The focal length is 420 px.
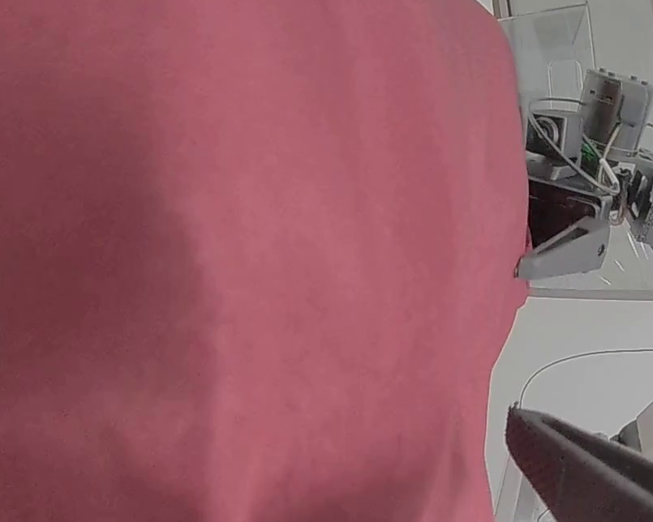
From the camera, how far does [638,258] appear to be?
2.621ft

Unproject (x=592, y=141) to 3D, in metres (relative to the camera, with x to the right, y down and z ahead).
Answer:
(0.205, -0.087, 0.284)

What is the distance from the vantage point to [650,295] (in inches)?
31.63

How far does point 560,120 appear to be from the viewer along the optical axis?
0.821ft

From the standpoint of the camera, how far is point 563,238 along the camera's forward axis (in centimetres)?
20.8

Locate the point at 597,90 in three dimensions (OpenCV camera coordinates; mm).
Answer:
(207, -123, 271)

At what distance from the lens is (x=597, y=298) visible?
86.6 cm

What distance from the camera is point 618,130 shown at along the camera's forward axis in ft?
0.866

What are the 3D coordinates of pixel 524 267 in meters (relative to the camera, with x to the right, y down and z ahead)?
(0.096, 0.004, 0.196)

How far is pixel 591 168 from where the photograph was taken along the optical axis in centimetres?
27.9

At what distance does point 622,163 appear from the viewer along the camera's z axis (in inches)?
11.13

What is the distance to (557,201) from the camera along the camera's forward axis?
0.251m
